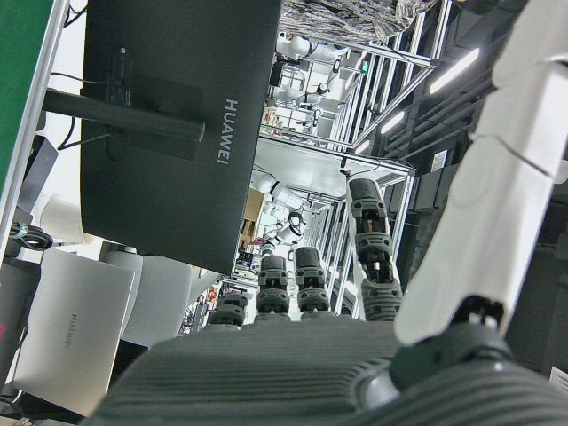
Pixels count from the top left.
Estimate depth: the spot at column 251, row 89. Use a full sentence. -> The z-distance from the camera to the spot at column 251, row 89 is 65.6 centimeters.
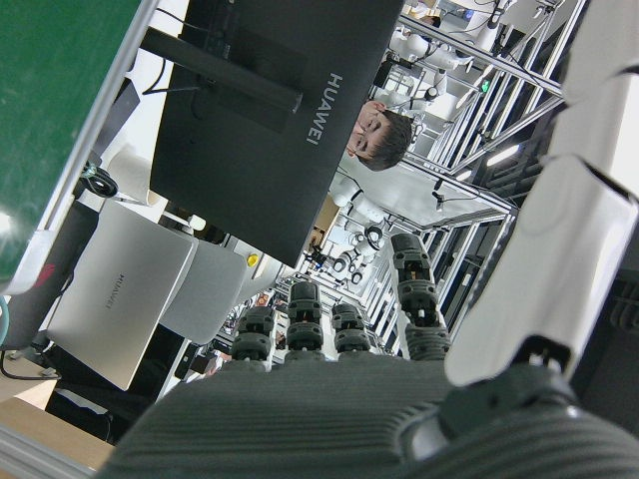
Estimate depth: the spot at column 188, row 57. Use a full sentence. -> The z-distance from the camera to the spot at column 188, row 57 is 63.6 centimeters.
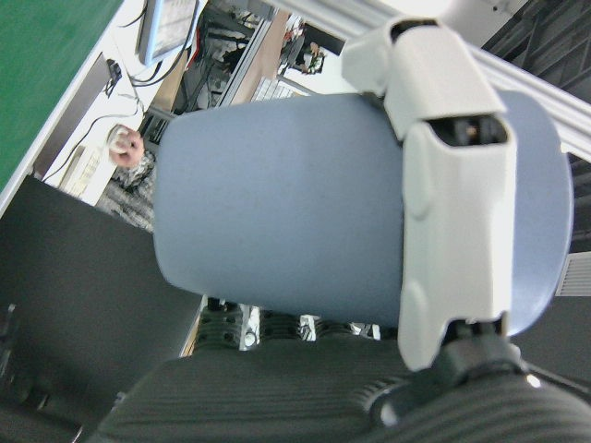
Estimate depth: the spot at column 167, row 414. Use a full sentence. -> The z-distance from the camera to the spot at column 167, row 414 is 8.1 centimeters.
